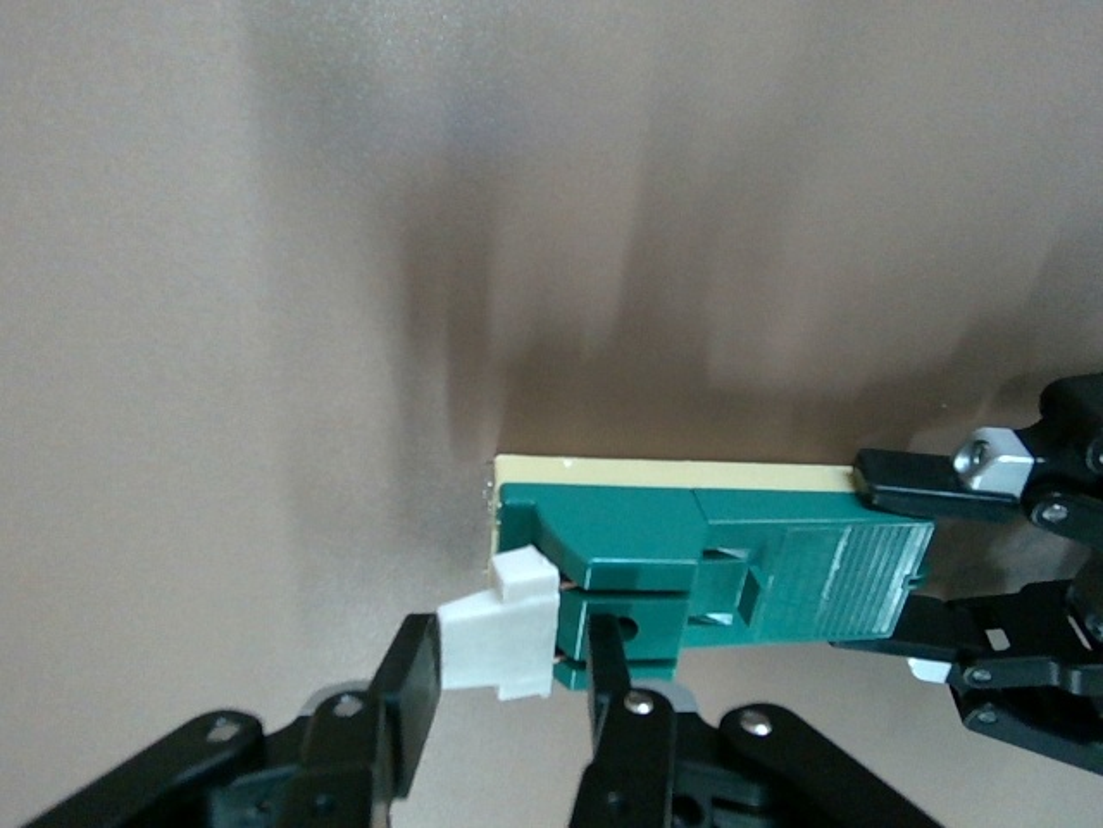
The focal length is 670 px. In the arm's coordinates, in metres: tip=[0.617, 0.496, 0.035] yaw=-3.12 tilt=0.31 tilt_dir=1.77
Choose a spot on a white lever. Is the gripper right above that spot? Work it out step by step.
White lever: pixel (497, 640)
Going straight down, the gripper lands at: (511, 659)
Error right in the image ≈ -0.004 m
Error up in the image ≈ 0.015 m
Image right, in the arm's axes = (cos(yaw), sin(yaw)) = (cos(-3.12), sin(-3.12)) = (-1.000, -0.022)
Image up, in the arm's axes = (-sin(yaw), cos(yaw)) = (0.022, -1.000)
Move = error right × image right + error up × image up = -0.004 × (-1.000, -0.022) + 0.015 × (0.022, -1.000) = (0.004, -0.015) m
Target = tip + move = (0.617, 0.496) + (0.004, -0.015) = (0.621, 0.481) m
Distance to move = √(0.004² + (-0.015)²) = 0.016 m
Lined up (within 0.02 m)? 0.016 < 0.02, so yes
